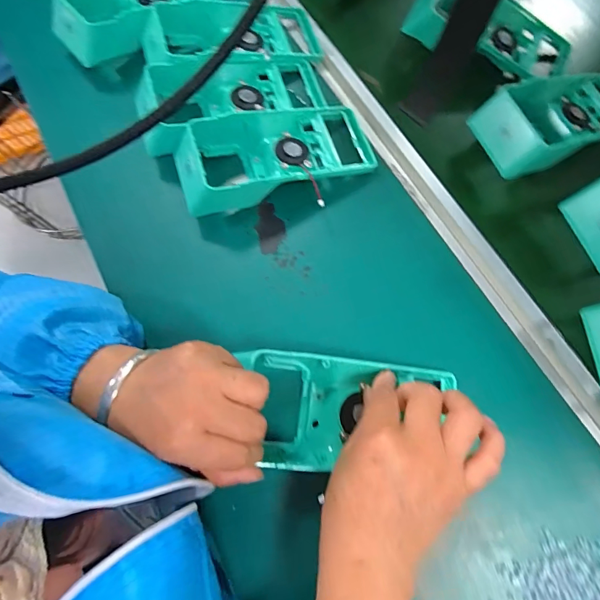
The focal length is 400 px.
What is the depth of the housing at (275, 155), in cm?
38.9
